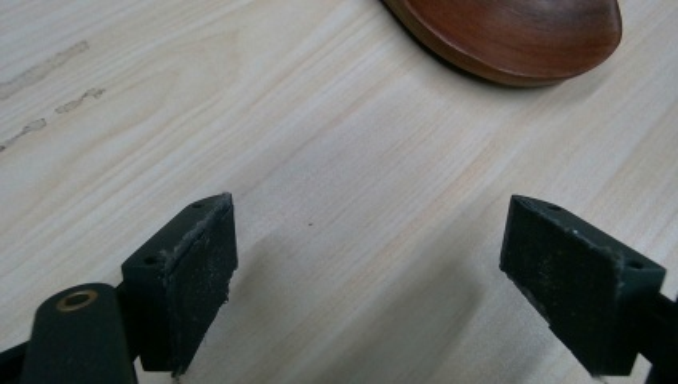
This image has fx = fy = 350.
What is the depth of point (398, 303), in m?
0.108
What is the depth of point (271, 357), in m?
0.103
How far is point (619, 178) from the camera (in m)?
0.124
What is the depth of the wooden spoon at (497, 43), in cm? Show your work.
Physical size ≈ 7.6 cm
Endpoints: (422, 43), (618, 43)
Size in the image = 618 - 422 = 196 px
Depth = focal length × physical size / size in the image = 350 × 7.6 / 196 = 13.6 cm
